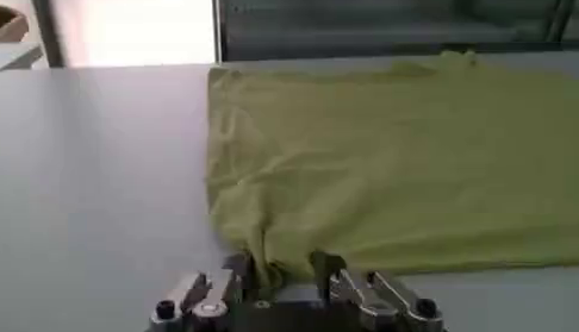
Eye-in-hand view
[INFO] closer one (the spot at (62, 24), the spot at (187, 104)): the spot at (187, 104)
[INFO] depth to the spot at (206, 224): 25.3 cm
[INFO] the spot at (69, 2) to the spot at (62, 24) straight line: 9.6 cm
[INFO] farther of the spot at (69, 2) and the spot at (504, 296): the spot at (69, 2)
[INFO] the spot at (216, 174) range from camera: 29.9 cm
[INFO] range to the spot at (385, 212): 27.0 cm
